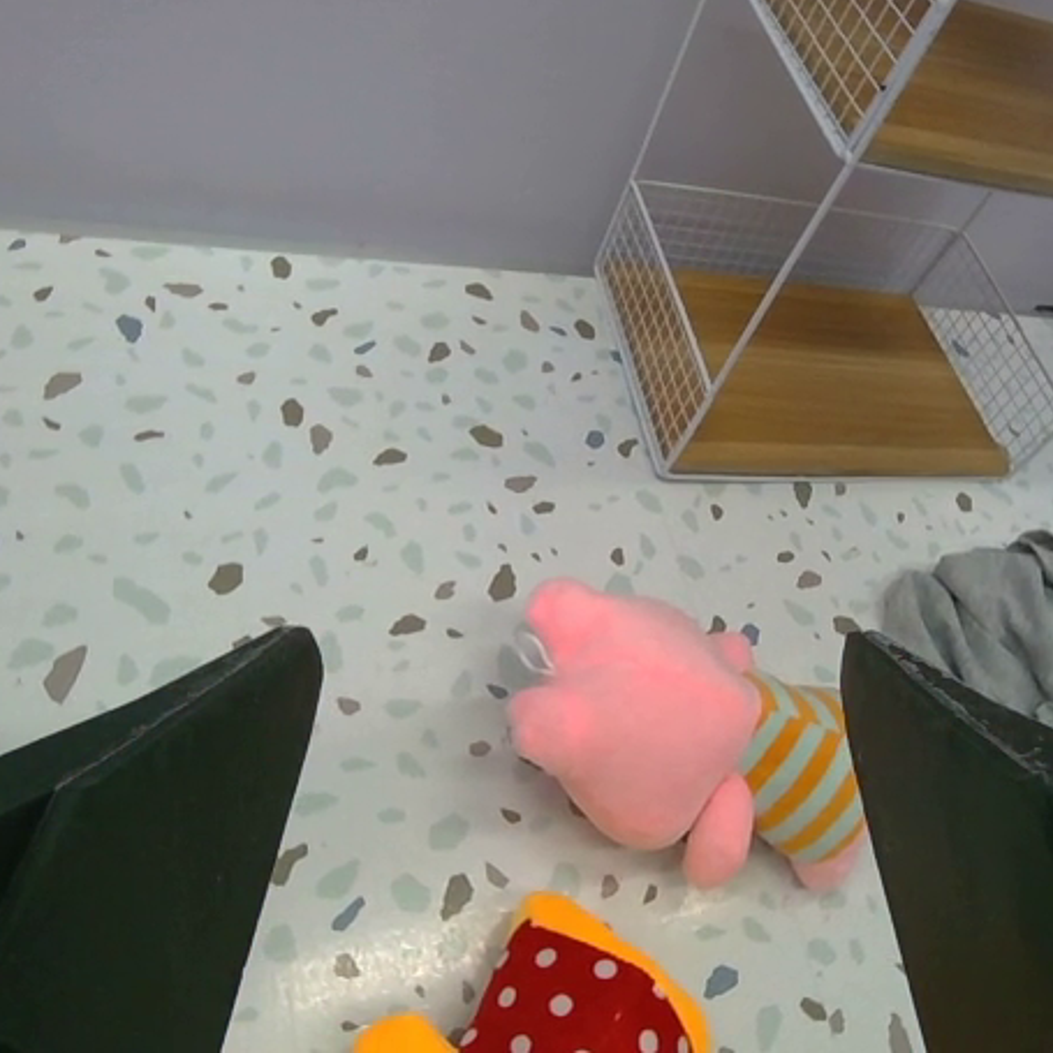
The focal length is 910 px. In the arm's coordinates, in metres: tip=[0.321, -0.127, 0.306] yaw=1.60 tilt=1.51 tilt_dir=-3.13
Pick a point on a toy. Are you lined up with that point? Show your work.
Toy: at (656, 727)
Where the gripper would land if lowered vertically: (377, 986)
Gap right in the picture ≈ 0.094 m
Gap up in the picture ≈ 0.091 m
Picture right, in the arm's axes = (cos(yaw), sin(yaw)) = (cos(1.60), sin(1.60)) = (-0.029, 1.000)
Picture up, in the arm's axes = (-sin(yaw), cos(yaw)) = (-1.000, -0.029)
Move = gap right × picture right + gap up × picture up = 0.094 × (-0.029, 1.000) + 0.091 × (-1.000, -0.029) = (-0.094, 0.091) m
New position = tip + move = (0.321, -0.127) + (-0.094, 0.091) = (0.227, -0.036) m
Distance to move = √((-0.094)² + 0.091²) = 0.131 m
Lined up (within 0.02 m)? 0.131 ≥ 0.02, so no
